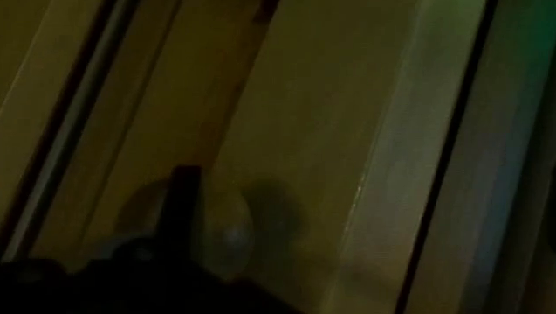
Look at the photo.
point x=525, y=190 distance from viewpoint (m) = 0.266
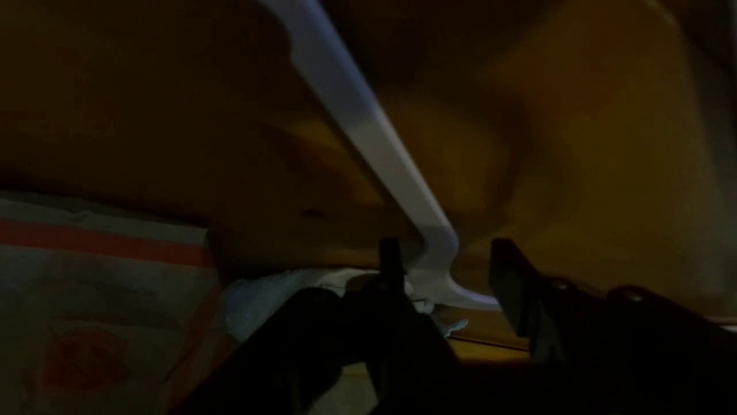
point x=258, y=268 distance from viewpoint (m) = 0.233
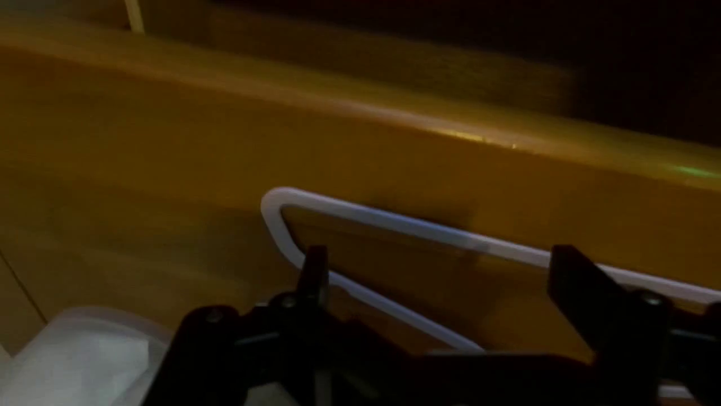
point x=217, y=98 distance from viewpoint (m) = 0.213
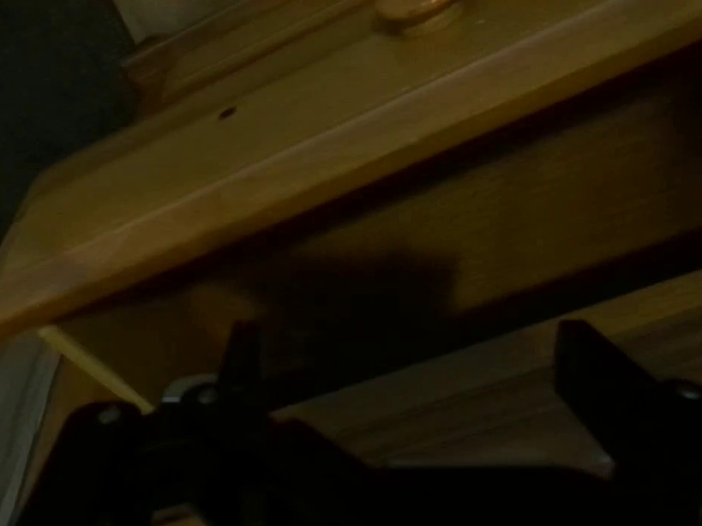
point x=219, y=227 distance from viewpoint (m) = 0.224
